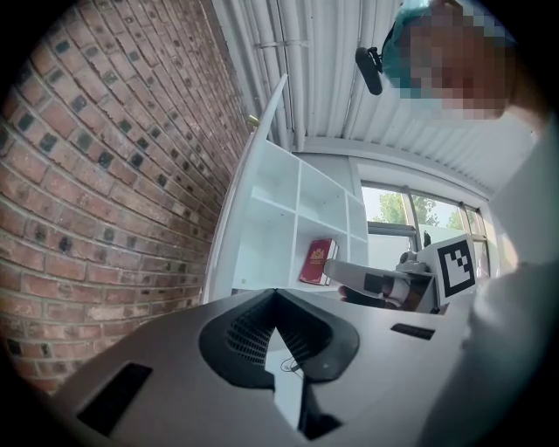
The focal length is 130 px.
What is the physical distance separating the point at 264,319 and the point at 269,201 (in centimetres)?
44.0

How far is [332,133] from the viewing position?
1423 mm

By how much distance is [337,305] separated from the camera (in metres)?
0.072

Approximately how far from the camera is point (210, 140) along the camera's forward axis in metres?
0.597

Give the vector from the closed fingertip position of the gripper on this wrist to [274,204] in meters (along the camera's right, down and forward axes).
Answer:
(-0.021, -0.120, 0.395)

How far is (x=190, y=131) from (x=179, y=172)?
7.96 inches

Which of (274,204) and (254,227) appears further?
(254,227)

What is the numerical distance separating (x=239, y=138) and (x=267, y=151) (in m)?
0.484

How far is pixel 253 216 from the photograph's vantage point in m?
0.638

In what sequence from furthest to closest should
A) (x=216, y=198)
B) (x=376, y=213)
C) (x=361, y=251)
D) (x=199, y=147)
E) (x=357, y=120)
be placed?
(x=376, y=213) > (x=357, y=120) > (x=361, y=251) > (x=216, y=198) > (x=199, y=147)

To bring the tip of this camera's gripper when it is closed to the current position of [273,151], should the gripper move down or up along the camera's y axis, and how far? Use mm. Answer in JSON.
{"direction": "up", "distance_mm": 405}

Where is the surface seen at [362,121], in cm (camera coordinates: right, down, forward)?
(99.9, -118.0, 116.9)

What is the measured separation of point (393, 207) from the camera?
152.9 centimetres

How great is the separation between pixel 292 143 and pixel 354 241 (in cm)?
121.3

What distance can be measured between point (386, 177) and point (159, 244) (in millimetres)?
2373

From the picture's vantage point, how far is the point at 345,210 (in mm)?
805

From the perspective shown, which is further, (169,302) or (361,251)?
(361,251)

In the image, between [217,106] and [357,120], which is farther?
[357,120]

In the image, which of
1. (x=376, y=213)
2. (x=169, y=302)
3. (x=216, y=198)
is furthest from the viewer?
(x=376, y=213)

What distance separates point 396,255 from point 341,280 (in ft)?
6.205

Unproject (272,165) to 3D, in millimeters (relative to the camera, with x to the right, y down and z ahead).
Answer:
(-28, -319, 709)

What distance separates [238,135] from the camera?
2.920 feet

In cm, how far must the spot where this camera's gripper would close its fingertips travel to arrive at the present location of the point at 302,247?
75.7

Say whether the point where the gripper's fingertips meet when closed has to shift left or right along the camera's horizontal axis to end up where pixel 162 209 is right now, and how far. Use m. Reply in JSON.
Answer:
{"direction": "left", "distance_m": 0.437}

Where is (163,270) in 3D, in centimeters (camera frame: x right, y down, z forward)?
(-44.6, 19.0, 40.3)

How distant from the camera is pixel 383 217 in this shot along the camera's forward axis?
4.937ft

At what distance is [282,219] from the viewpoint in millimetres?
622
